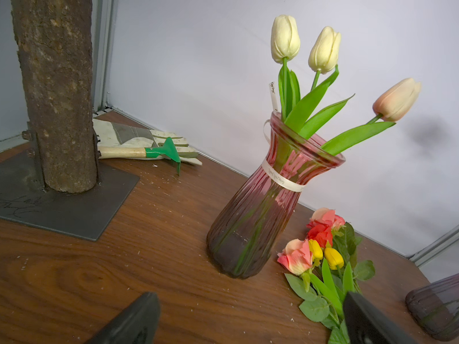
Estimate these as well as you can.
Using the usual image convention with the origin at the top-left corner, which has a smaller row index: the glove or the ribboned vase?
the glove
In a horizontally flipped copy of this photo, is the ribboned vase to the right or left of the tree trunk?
left
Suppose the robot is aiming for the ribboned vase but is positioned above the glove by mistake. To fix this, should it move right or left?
right
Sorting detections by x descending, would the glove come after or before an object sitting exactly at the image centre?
after
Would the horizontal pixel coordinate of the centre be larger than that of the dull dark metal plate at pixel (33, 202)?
yes
